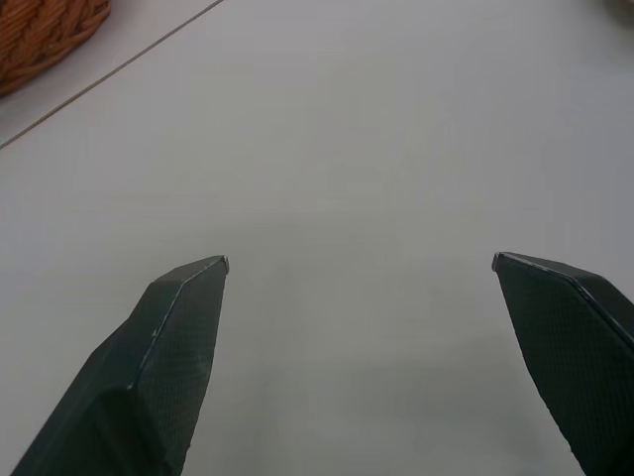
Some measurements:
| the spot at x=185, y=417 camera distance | 2.7 in |
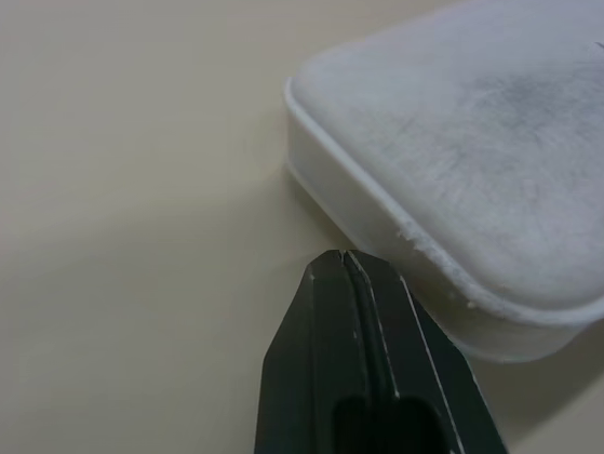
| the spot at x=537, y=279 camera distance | 2.8 in |
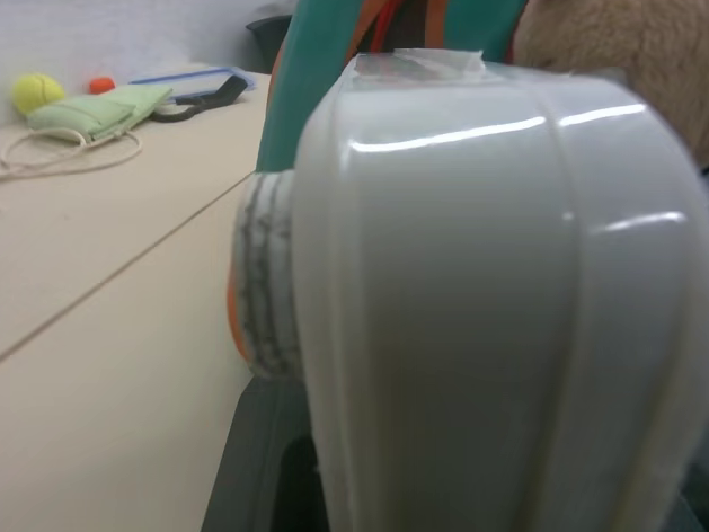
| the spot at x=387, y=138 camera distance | 3.3 in |
